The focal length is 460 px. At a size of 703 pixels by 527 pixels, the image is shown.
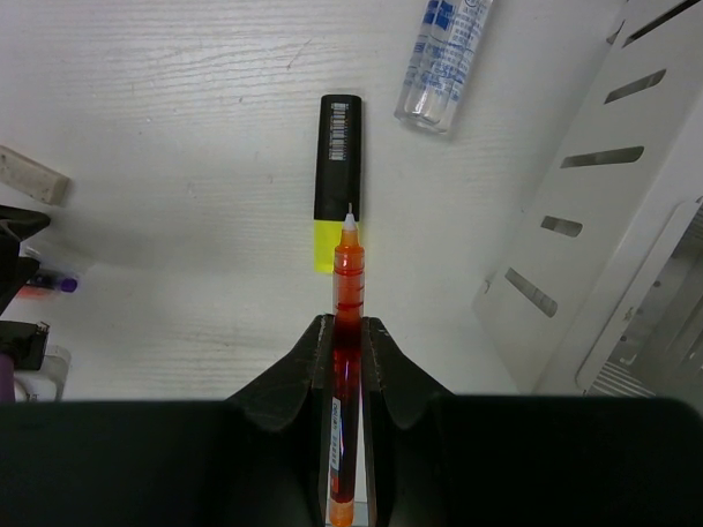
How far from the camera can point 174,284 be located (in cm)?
30.0

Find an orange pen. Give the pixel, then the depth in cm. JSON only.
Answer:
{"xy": [348, 277], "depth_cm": 13.8}

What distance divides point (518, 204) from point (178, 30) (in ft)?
0.756

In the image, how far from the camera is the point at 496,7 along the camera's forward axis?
0.252 metres

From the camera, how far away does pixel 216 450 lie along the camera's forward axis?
0.040m

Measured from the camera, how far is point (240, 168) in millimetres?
283

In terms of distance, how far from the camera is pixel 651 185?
0.460 ft

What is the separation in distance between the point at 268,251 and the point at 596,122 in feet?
0.633

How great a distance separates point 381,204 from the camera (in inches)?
10.90

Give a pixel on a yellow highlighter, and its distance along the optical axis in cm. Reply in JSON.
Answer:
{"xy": [337, 179], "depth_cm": 26.3}

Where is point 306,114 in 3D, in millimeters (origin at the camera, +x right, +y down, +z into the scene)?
(-27, -89, 273)

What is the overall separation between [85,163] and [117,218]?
4.1 cm

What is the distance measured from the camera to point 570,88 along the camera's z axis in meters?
0.255

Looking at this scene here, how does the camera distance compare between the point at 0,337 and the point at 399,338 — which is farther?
the point at 399,338

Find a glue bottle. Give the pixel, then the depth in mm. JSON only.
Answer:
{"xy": [446, 58], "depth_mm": 233}

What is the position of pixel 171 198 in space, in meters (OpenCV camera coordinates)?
(-0.116, -0.042, 0.291)

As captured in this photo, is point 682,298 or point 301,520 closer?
point 301,520

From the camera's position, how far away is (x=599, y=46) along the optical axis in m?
0.250

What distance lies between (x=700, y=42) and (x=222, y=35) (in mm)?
236

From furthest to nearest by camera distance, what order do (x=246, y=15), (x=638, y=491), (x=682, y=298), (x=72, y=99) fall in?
(x=72, y=99) → (x=246, y=15) → (x=682, y=298) → (x=638, y=491)
